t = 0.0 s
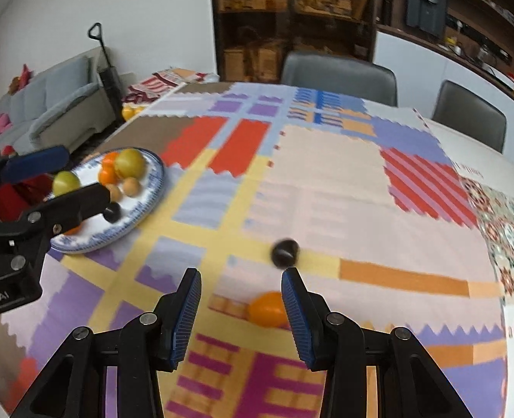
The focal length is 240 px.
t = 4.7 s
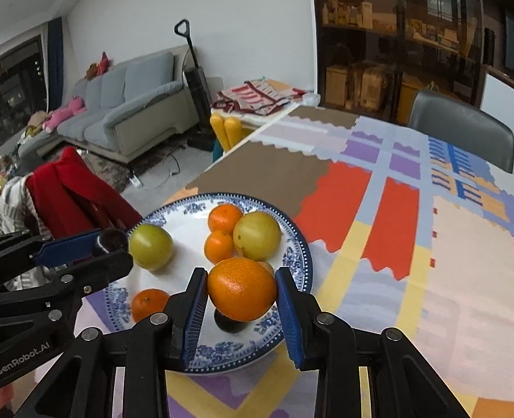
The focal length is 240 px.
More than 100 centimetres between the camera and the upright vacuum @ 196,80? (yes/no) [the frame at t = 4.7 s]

yes

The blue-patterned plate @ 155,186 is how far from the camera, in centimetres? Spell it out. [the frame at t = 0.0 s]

twenty-nine centimetres

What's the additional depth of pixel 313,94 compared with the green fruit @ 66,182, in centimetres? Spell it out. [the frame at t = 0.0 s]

thirty-one centimetres

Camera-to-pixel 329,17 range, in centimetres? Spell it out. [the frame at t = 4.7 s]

eighty-five centimetres

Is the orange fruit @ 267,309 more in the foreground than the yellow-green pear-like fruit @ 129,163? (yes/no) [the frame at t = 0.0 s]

yes

